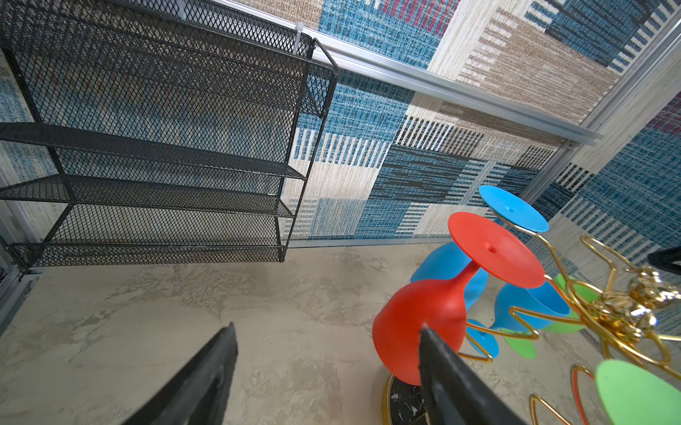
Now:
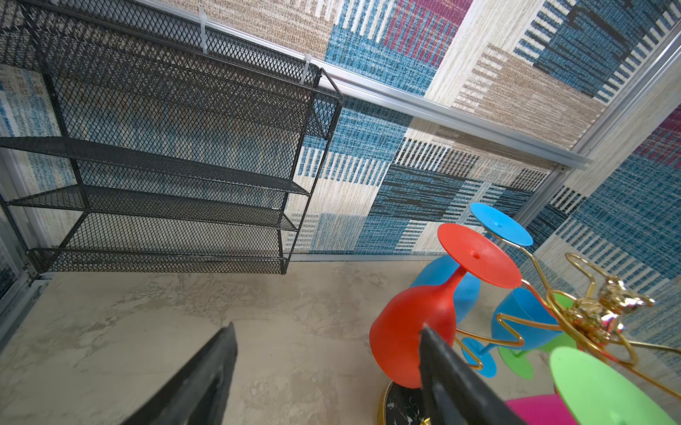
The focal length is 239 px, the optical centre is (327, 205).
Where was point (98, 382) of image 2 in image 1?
[94, 377]
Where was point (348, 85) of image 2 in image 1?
[345, 58]
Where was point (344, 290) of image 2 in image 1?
[345, 275]
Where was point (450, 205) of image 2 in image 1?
[453, 186]
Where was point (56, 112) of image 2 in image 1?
[25, 96]
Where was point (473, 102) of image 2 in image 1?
[479, 75]
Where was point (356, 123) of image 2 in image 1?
[355, 100]
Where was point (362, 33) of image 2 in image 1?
out of view
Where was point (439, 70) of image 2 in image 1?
[443, 39]
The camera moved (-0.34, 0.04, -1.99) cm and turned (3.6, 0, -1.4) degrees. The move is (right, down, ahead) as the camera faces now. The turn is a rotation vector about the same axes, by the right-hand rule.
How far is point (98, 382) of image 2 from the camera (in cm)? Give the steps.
Match in image 1: (94, 377)
Lens distortion: small, but non-square pixels can throw off triangulation
Depth by eye ~ 30.6 cm
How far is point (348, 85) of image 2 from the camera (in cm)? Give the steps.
Match in image 1: (345, 58)
Lens distortion: small, but non-square pixels can throw off triangulation
Depth by eye ~ 37.5 cm
